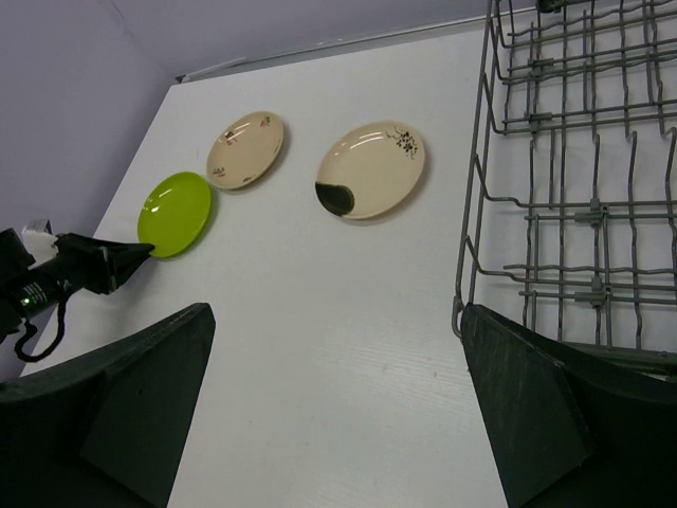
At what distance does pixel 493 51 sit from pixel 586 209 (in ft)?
0.748

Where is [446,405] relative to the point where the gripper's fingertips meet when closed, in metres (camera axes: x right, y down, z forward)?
(0.104, 0.122, 0.237)

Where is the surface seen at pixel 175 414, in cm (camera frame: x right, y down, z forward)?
(-4.4, 4.5, 11.5)

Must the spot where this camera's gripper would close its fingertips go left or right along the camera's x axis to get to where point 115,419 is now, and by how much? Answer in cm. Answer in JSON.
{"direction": "left", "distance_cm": 4.5}

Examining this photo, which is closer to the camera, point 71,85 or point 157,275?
point 157,275

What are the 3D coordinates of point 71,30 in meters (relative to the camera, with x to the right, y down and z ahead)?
(-0.486, -0.410, 0.760)

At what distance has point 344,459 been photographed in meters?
0.406

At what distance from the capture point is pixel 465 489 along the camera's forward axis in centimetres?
35.0

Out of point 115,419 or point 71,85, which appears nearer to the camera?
point 115,419

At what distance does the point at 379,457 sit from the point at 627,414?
1.217ft

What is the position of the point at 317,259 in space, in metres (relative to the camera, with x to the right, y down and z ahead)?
(-0.021, 0.009, 0.526)

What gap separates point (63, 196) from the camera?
775 mm

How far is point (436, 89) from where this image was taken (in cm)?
55.8

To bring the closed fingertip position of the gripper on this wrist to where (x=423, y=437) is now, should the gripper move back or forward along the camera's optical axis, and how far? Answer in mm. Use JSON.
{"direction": "forward", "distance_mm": 234}

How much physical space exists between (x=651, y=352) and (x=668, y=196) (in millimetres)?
149

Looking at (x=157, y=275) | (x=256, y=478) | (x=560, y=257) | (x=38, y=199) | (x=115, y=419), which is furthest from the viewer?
(x=38, y=199)

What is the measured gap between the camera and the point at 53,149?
75.2 cm

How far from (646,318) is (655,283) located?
0.033 m

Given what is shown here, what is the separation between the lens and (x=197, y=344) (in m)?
0.133

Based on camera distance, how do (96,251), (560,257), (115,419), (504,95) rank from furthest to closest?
(96,251) → (504,95) → (560,257) → (115,419)

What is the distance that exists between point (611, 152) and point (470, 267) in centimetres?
18.3

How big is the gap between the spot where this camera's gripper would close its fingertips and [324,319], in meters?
0.341

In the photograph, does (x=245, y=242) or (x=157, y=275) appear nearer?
(x=245, y=242)

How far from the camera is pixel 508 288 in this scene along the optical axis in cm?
40.6

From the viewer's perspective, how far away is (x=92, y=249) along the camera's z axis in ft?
1.909

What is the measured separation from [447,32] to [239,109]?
37.2 centimetres

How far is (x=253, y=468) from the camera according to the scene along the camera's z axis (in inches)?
17.50
